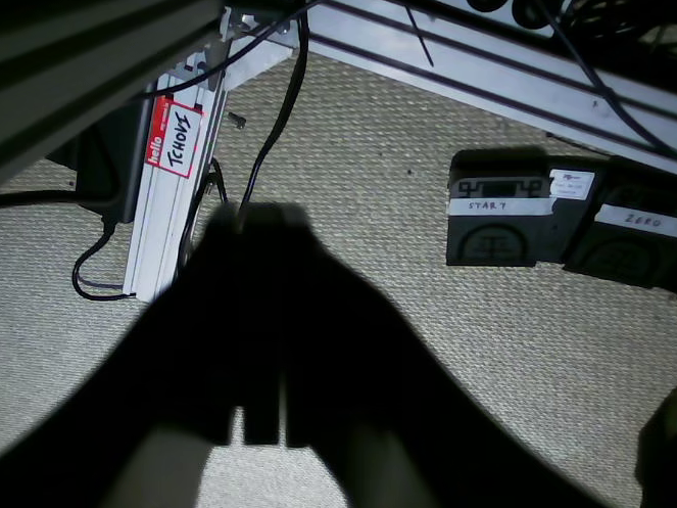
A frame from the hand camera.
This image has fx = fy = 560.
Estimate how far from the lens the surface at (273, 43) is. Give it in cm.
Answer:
Looks like 51.8cm.
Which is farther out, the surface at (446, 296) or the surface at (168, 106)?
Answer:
The farther one is the surface at (446, 296).
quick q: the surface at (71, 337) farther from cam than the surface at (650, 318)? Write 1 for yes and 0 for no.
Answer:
1
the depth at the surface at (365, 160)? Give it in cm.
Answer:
Maybe 66.1cm.
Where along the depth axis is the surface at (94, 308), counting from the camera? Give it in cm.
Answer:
It's 83.8cm away.
